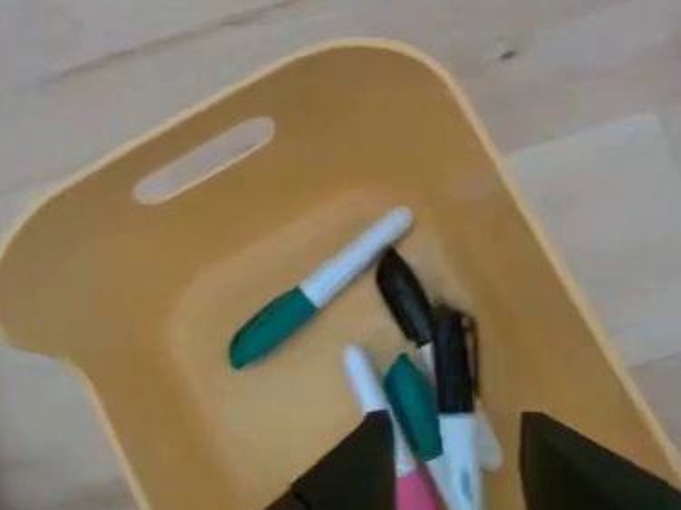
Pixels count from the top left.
[request] Where do I need to move, side to side and up and down, to be pointing at the yellow tray at [84, 271]? Give it in cm.
[reply] 10.7 left, 1.1 up
[request] Which way is the teal cap at [273, 325] from the gripper, left or right?
[reply] left
[request] What is the depth gap between the gripper fingertips and the yellow tray at [84, 271], along the approach direction only? Give it in cm. Number only.
[reply] 7.9
